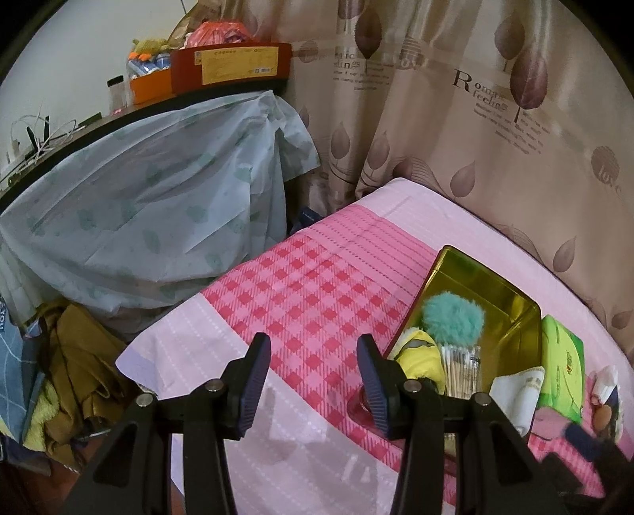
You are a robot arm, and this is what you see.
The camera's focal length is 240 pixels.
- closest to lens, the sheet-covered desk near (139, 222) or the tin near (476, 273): the tin
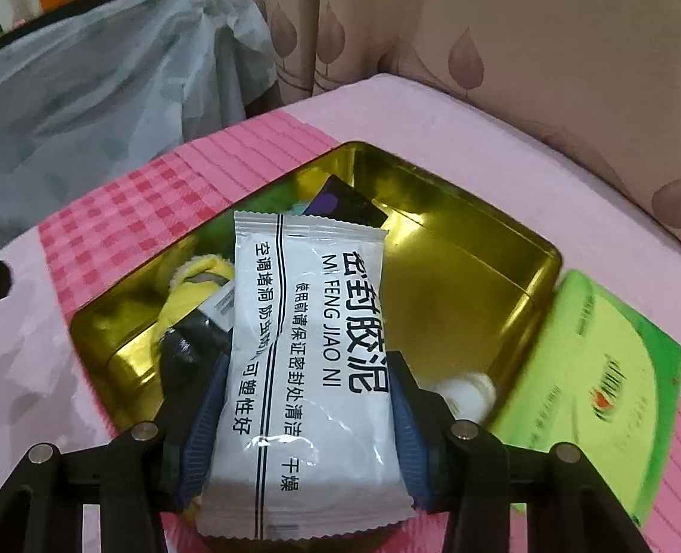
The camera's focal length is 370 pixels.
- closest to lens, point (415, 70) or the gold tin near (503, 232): the gold tin near (503, 232)
